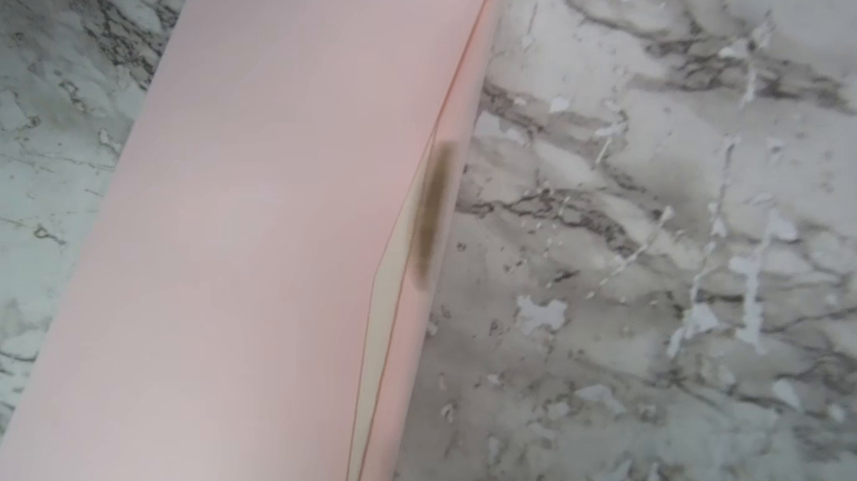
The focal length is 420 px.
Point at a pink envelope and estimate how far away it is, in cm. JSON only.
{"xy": [210, 413], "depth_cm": 12.0}
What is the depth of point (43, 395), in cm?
12.2
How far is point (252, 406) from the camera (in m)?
0.120
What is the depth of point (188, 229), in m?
0.132
